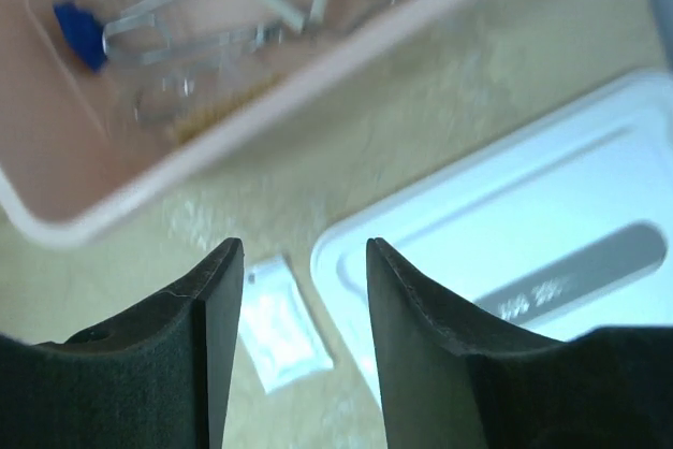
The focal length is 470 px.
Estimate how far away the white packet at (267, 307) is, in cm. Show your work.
Physical span: about 9.8 cm
Edges: (248, 265), (298, 378)
Span in the image = sqrt((298 - 248)^2 + (378 - 265)^2) = 124 px
Depth = focal length * physical span / span in the image = 470 * 9.8 / 124 = 37.1 cm
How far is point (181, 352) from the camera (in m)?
0.077
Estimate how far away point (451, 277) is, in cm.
33.7
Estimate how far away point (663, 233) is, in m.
0.316
